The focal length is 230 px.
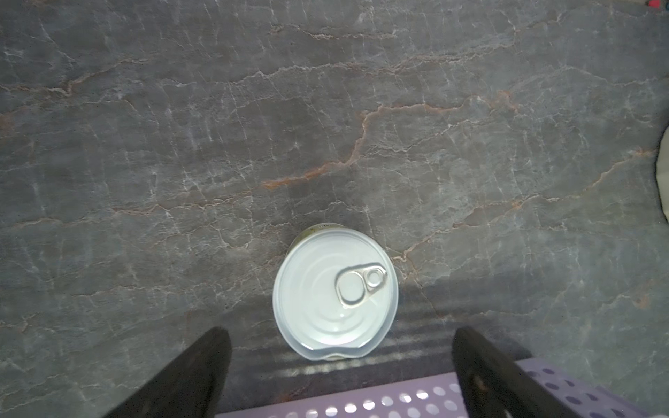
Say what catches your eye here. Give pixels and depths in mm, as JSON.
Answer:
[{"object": "grey tabletop", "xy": [326, 108], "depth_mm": 202}]

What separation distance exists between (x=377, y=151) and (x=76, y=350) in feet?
0.891

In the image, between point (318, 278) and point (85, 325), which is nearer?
point (318, 278)

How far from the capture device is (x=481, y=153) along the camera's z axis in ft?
0.730

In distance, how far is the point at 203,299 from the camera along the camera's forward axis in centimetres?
18.6

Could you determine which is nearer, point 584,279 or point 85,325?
point 85,325

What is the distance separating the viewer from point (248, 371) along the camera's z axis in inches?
7.46

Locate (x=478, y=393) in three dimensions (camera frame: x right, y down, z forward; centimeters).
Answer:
(4.7, 5.8, 7.8)

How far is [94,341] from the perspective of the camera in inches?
6.87

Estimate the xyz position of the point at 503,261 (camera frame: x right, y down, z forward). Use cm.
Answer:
(15.8, 5.0, 22.4)

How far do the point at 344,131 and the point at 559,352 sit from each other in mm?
292

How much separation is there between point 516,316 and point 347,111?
0.790 feet

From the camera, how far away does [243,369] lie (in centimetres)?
18.9

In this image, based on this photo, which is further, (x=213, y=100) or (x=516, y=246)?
(x=516, y=246)

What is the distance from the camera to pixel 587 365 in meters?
0.237

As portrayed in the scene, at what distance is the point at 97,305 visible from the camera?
17.5 centimetres

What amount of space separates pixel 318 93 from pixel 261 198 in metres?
0.096

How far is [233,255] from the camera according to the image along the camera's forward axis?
0.621 ft
